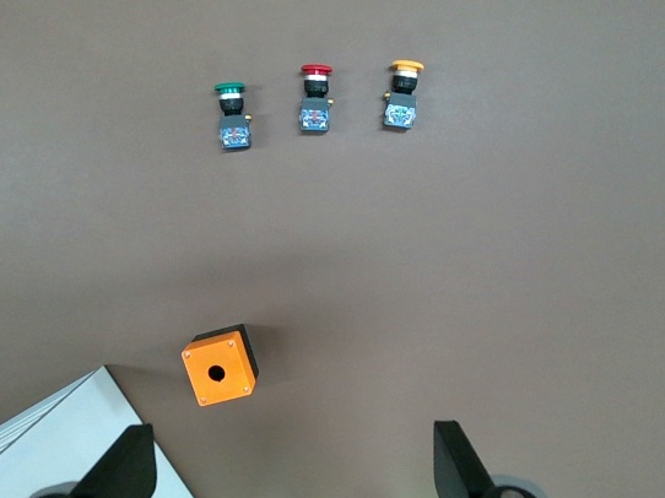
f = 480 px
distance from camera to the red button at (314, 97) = 0.58 m
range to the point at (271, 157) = 0.61 m
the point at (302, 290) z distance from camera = 0.64 m
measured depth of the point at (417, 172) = 0.62 m
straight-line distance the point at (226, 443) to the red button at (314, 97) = 0.50 m
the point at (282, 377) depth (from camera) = 0.66 m
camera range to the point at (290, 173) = 0.62 m
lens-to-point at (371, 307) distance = 0.65 m
